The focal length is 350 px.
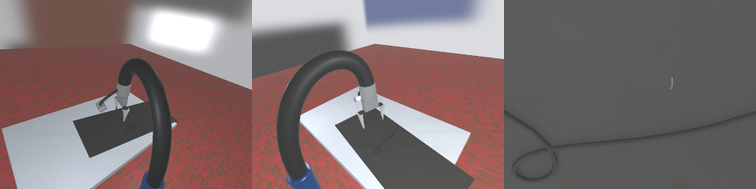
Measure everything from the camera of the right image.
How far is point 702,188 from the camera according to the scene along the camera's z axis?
0.268 m

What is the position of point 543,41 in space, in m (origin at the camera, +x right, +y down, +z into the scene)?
(-0.045, -0.028, 0.179)

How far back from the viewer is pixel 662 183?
0.260 meters

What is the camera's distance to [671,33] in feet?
0.604

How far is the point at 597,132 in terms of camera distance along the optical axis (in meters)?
0.223

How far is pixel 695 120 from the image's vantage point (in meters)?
0.225

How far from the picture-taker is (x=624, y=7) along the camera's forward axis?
0.564 ft

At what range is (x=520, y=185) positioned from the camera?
247 millimetres

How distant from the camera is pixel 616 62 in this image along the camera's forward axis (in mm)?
192

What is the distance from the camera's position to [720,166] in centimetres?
25.4
